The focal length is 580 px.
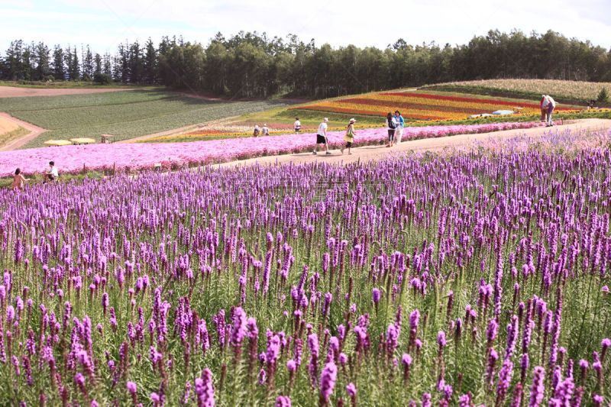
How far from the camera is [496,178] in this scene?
32.0 feet

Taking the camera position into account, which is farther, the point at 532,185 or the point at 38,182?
the point at 38,182

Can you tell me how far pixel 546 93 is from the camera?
57.0 metres

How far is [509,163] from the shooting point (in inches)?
428

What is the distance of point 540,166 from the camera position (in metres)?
9.99

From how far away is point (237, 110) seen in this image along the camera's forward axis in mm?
76375

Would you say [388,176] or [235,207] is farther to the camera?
[388,176]

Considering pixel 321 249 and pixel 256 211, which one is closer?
pixel 321 249

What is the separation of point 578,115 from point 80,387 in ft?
121

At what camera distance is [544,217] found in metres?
6.23

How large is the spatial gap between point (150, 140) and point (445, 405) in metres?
43.3

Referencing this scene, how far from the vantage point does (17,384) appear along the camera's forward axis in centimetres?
294

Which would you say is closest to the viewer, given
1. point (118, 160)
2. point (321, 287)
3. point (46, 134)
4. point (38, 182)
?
point (321, 287)

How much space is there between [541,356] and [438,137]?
25.9 meters

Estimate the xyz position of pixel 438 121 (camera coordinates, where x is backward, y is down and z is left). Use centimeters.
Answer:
(-3878, -551, -893)

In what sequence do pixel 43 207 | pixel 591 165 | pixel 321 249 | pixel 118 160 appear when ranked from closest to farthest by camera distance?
pixel 321 249 < pixel 43 207 < pixel 591 165 < pixel 118 160

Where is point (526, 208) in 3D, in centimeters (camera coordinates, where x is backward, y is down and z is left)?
(-616, 6, -237)

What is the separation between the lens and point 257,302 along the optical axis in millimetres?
4074

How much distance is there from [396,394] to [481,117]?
37.9 meters

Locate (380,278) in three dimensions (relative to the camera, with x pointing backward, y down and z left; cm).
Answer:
(-415, 54, -54)

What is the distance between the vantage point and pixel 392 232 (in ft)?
20.0

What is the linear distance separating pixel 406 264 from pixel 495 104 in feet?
172

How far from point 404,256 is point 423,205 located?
10.4 ft
